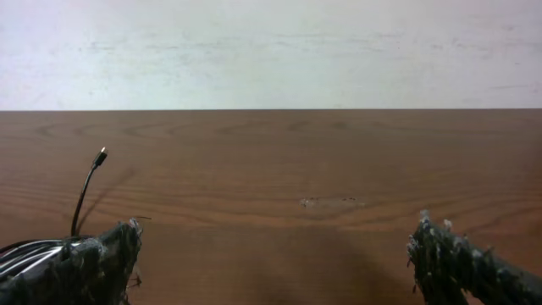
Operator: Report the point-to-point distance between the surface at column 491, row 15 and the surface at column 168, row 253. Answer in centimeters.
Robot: 66.1
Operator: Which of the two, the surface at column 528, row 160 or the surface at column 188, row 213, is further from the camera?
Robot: surface at column 528, row 160
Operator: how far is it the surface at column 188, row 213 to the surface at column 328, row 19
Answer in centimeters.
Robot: 43.0
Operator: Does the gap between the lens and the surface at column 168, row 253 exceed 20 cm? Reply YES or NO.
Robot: YES.
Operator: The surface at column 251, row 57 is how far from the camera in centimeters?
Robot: 56.7
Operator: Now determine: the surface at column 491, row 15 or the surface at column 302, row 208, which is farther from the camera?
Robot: surface at column 491, row 15
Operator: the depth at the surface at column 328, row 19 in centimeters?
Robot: 52.2
